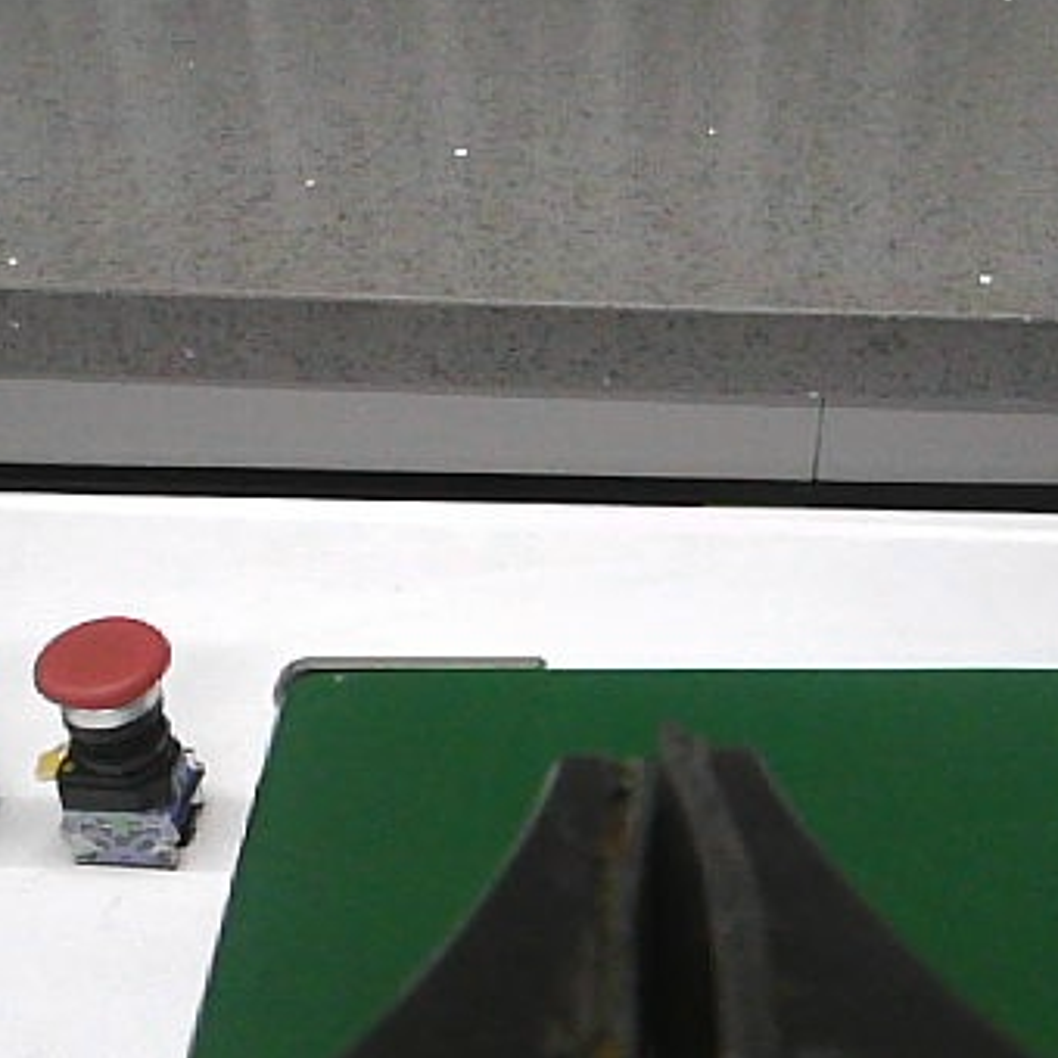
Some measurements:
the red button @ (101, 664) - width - 3.7 cm.
